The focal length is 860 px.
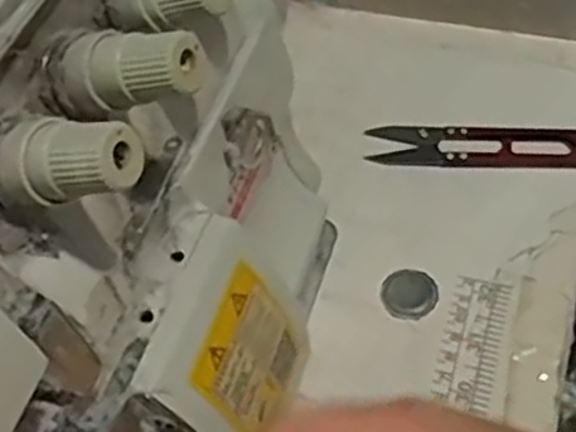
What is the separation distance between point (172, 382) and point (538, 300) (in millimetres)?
193

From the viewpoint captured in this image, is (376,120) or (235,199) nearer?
(235,199)

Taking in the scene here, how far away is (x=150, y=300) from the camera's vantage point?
0.295 m

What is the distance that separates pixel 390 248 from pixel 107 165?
0.243 m

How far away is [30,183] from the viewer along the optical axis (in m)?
0.213

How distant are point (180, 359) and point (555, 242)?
0.696ft

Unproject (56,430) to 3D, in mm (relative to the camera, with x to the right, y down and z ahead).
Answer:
(-64, 59, 247)

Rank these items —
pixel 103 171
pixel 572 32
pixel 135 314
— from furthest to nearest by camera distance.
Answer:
pixel 572 32 → pixel 135 314 → pixel 103 171

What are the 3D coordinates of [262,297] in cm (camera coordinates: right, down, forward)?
(-0.9, 3.0, 32.5)

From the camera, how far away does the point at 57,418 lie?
248 mm

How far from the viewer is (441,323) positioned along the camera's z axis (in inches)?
15.69

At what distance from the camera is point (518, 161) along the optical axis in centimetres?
44.5

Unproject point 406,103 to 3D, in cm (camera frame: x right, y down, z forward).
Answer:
(6.7, -6.3, 47.7)

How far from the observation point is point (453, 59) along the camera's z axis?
0.499 meters

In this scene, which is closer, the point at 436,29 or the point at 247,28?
the point at 247,28

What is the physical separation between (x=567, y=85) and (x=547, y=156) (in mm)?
54

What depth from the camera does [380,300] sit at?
1.342ft

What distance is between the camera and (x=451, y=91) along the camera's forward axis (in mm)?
477

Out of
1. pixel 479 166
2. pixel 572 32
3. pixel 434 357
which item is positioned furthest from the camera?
pixel 572 32

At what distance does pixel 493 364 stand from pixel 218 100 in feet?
0.565

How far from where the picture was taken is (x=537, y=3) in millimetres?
484

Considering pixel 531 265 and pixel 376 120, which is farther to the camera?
pixel 376 120

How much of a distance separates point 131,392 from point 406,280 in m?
0.171
